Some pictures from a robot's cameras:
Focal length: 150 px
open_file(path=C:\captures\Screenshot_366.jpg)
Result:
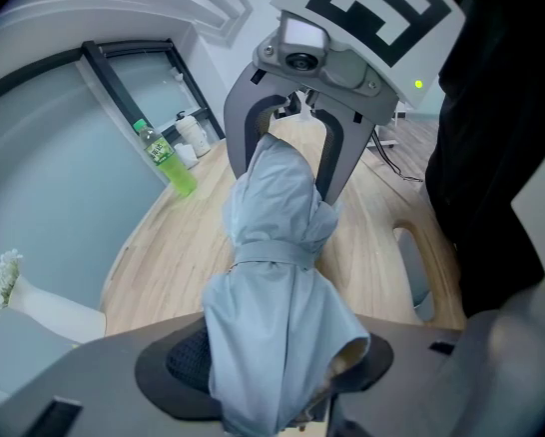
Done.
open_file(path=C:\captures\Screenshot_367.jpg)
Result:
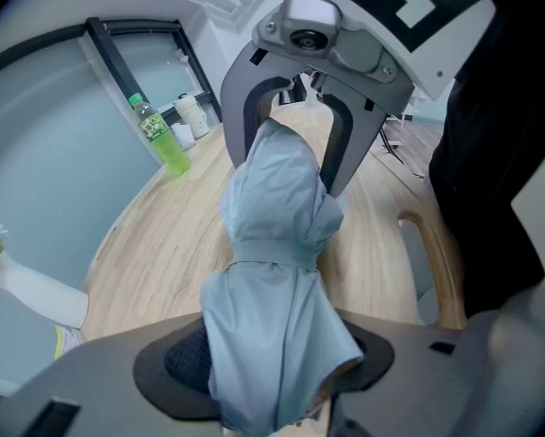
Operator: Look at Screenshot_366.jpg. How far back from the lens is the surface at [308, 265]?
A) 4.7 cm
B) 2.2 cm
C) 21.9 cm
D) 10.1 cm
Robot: D
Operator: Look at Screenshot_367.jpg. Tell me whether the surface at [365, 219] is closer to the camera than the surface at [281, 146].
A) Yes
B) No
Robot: B
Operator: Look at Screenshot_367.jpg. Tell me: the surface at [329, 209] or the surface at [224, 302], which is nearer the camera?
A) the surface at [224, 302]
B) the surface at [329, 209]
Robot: A
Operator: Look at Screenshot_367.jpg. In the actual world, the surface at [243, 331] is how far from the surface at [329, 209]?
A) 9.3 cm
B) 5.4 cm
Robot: A
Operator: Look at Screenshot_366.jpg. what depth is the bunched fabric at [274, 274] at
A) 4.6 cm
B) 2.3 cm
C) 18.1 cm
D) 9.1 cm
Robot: D
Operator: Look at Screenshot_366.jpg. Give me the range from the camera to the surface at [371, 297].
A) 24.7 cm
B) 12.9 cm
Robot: B
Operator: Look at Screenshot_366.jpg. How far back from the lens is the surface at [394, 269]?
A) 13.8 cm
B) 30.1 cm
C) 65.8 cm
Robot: A
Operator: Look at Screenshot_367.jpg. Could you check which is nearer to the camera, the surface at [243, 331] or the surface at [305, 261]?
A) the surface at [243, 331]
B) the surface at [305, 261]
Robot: A
